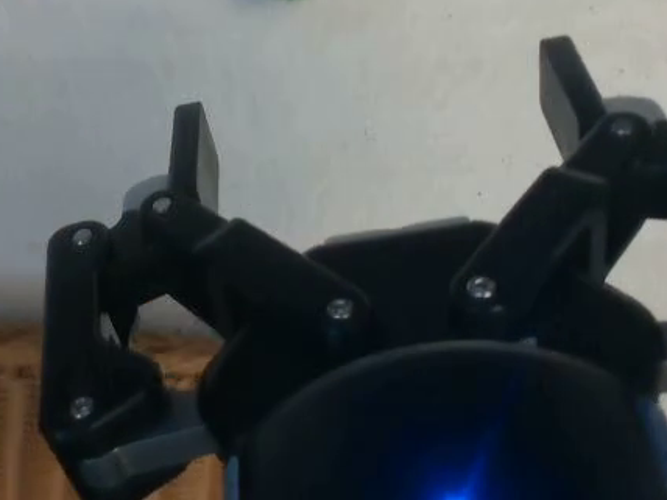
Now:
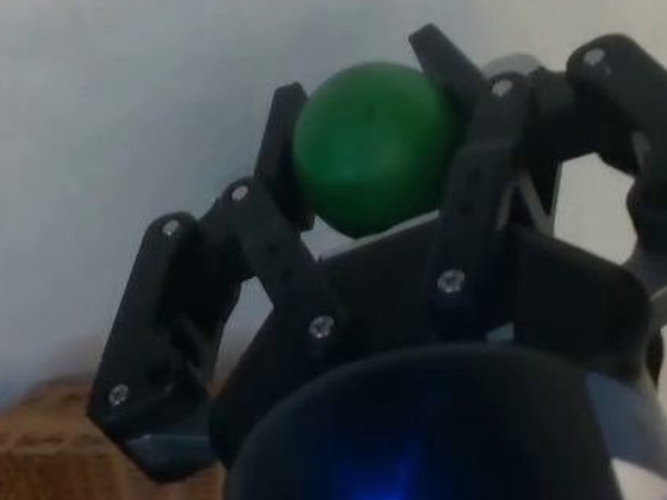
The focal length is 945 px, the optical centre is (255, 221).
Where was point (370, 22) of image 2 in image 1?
[289, 14]
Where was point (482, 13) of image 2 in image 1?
[378, 22]
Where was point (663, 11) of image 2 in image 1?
[510, 45]
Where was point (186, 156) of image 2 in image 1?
[101, 109]
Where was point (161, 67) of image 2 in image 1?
[98, 23]
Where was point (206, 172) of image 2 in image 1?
[116, 126]
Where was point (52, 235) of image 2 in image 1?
out of view
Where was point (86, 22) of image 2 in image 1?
out of view
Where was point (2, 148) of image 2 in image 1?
out of view
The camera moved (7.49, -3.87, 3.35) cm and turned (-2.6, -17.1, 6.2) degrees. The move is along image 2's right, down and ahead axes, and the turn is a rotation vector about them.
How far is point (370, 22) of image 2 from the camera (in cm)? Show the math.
Same point in image 1: (289, 14)
Lens distortion: small
Corrected for the turn = (289, 14) rotated by (2.6, 17.1, -6.2) degrees = (558, -63)
Disparity in x = 558 - 370 = 188 px
Pixels from centre = 558 - 255 = 303 px
Depth = (focal length · move right - pixels from centre · move ahead) / disparity = (945 · 7.49 - 303 · 3.35) / 188 = (7078.05 - 1015.05) / 188 = 6063 / 188 = 32.2 cm
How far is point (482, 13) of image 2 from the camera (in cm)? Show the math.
Same point in image 1: (378, 22)
Lens distortion: small
Corrected for the turn = (378, 22) rotated by (2.6, 17.1, -6.2) degrees = (661, -73)
Disparity in x = 661 - 482 = 179 px
Pixels from centre = 661 - 255 = 406 px
Depth = (focal length · move right - pixels from centre · move ahead) / disparity = (945 · 7.49 - 406 · 3.35) / 179 = (7078.05 - 1360.1) / 179 = 5717.95 / 179 = 31.9 cm
